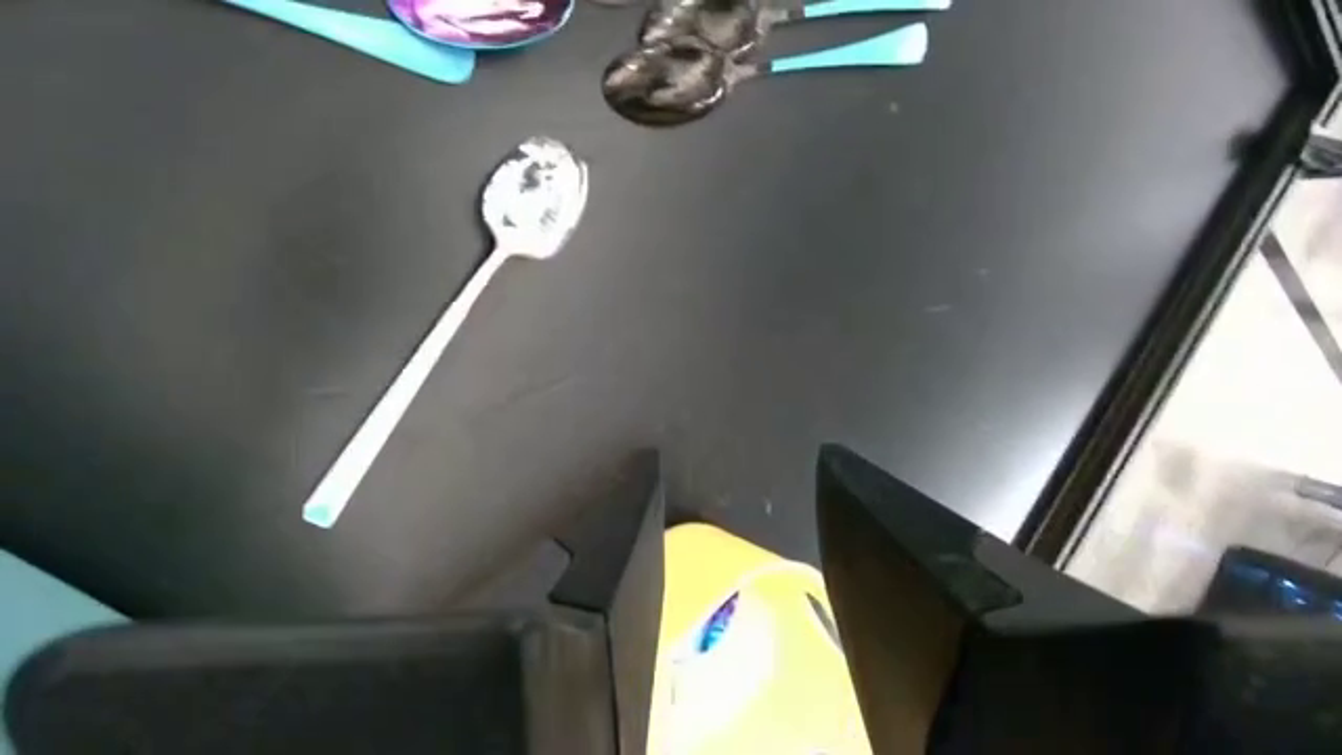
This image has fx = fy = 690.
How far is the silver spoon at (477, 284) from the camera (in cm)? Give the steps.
Real size ≈ 18.1 cm
Opposite edges: (317, 525), (567, 150)
Size in pixels = sqrt((567 - 317)^2 + (525 - 150)^2) = 451 px
Distance from the camera = focal length * real size / size in pixels = 690 * 18.1 / 451 = 27.7 cm
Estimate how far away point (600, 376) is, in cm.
31.0
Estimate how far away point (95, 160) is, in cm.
21.8
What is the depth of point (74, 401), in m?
0.229
